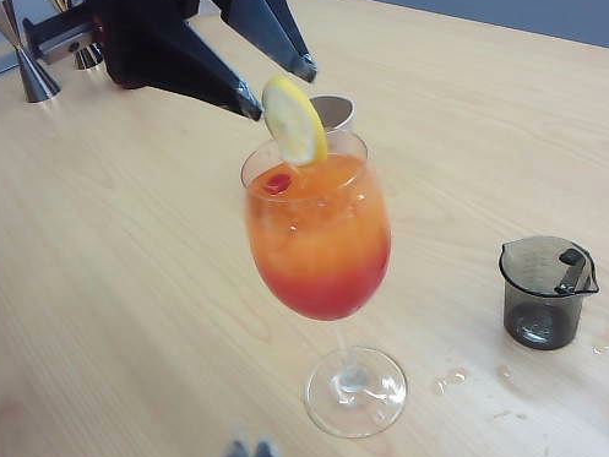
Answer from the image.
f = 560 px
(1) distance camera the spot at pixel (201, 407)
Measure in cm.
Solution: 41.7 cm.
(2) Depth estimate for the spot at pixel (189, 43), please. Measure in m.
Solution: 0.269 m.
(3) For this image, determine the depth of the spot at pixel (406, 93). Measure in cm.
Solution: 72.1 cm.
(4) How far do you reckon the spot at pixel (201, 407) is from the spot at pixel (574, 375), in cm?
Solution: 26.5 cm.
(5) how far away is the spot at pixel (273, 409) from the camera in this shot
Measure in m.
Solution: 0.403 m.
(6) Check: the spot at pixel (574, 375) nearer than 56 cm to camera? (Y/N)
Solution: Y.
